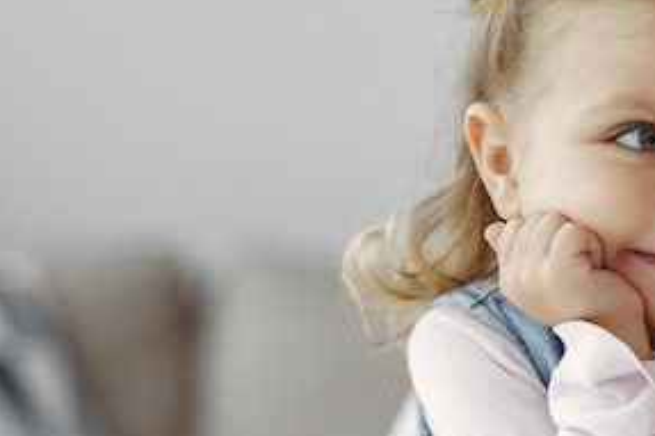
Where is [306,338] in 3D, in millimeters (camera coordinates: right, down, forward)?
(-30, 178, 2659)

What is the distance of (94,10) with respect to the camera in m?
2.99

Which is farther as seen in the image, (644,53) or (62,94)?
(62,94)

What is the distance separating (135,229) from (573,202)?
2.29 meters

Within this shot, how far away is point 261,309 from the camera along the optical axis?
2686mm

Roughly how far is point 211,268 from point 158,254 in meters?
0.22

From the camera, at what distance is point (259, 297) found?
2694 mm

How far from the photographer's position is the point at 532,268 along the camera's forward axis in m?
0.77

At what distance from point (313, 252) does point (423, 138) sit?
0.26 meters

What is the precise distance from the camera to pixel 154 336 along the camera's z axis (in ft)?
8.97

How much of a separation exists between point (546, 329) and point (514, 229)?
0.07 metres

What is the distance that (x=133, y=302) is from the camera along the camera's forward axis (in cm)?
272

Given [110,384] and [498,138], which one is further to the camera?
[110,384]

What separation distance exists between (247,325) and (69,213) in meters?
0.49

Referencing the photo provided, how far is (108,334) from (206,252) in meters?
0.35

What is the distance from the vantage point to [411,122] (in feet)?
9.72

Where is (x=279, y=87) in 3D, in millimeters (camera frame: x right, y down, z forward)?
(-79, -214, 2976)

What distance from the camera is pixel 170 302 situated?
109 inches

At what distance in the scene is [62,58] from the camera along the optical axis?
300 cm

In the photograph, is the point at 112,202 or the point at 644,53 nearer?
the point at 644,53

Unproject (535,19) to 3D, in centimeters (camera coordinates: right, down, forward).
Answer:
(10, -9, 83)
